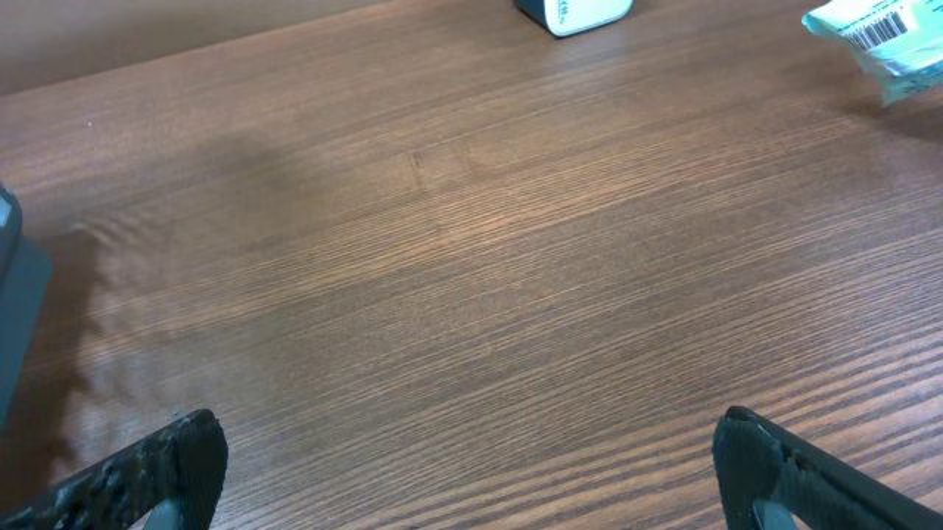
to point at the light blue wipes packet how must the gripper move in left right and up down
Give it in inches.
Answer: Right: 9.0 inches, up: 2.9 inches
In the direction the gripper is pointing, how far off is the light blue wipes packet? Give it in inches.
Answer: ~8.7 inches
